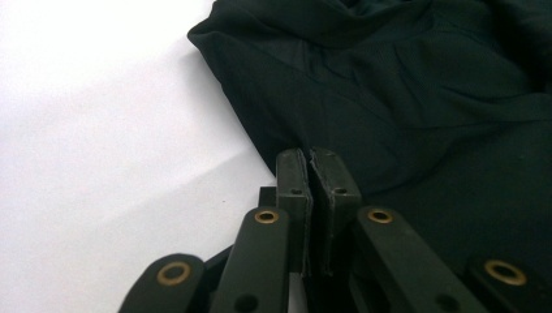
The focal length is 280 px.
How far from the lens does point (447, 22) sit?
0.168 metres

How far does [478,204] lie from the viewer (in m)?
0.101

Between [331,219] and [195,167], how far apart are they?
62 millimetres

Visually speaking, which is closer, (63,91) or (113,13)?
(63,91)

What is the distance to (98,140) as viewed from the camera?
0.361 feet

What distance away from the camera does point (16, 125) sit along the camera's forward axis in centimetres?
10.7

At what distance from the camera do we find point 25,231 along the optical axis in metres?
0.092

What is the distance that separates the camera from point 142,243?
9.7 cm

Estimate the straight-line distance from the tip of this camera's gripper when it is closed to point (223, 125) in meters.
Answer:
0.039

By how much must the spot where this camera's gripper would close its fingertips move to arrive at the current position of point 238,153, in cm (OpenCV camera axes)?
(-2.5, -0.9, 0.3)

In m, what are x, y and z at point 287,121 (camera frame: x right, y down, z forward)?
(0.004, -0.013, 0.104)

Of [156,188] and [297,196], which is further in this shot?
[156,188]

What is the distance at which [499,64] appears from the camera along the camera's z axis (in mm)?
151

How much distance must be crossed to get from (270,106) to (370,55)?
0.064 metres

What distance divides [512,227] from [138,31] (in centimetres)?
17.8

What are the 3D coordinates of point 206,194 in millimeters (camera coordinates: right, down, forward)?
(-27, 15, 108)

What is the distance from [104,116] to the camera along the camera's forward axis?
115mm

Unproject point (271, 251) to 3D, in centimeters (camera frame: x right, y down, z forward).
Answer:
(-0.1, 1.9, 5.8)

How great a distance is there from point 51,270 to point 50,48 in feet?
0.316

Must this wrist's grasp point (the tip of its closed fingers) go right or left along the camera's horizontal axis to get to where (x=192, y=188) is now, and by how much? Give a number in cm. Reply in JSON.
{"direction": "left", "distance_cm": 4.2}

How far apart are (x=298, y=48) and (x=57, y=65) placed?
0.349ft

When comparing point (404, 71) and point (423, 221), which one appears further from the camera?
point (404, 71)

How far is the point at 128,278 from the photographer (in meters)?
0.092

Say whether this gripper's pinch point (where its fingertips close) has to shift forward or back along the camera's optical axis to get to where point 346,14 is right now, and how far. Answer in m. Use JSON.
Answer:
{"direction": "forward", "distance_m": 0.024}

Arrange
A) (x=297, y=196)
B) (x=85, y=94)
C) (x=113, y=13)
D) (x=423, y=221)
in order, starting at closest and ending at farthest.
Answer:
1. (x=297, y=196)
2. (x=423, y=221)
3. (x=85, y=94)
4. (x=113, y=13)

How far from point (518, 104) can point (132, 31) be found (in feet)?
0.623

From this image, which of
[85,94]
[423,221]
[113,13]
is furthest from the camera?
[113,13]
